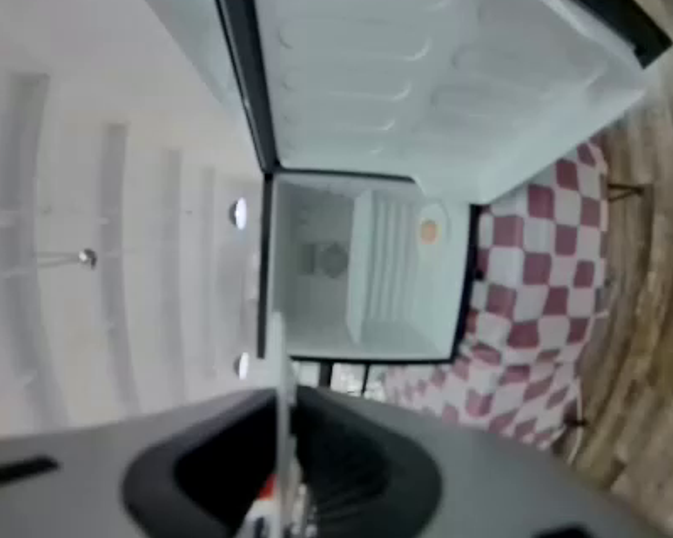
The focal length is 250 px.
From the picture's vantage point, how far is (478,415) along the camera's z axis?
1.650ft

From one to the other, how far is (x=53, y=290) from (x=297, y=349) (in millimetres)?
2610

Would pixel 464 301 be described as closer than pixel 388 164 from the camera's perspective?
No

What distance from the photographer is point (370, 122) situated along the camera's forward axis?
1.043 ft

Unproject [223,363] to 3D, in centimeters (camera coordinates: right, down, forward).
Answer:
(-162.4, 142.0, 337.2)

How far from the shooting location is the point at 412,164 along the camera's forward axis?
41.3 cm

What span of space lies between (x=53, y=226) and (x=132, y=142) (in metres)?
1.434

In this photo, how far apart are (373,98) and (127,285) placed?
3424 millimetres

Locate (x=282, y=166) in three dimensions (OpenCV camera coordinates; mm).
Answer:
(-89, -179, 414)

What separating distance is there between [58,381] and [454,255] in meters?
3.274

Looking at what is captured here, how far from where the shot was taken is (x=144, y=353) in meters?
2.712

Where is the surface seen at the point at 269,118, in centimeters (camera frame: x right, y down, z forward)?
(-8.3, -20.0, 29.8)

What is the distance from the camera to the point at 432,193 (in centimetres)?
42.4

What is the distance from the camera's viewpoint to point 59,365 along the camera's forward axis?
1.496 meters

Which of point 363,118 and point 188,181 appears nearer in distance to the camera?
point 363,118

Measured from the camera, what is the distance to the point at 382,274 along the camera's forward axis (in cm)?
73.5

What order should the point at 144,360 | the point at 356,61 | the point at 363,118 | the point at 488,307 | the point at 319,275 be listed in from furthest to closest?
the point at 144,360, the point at 319,275, the point at 488,307, the point at 363,118, the point at 356,61

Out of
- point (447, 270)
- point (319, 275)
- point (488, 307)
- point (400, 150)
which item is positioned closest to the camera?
point (400, 150)

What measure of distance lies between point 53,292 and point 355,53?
2861 millimetres

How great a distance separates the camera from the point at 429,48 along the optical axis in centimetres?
19.6

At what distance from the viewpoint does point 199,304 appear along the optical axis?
10.315ft

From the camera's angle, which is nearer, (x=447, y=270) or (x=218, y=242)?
(x=447, y=270)

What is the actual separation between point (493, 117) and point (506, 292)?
0.323m
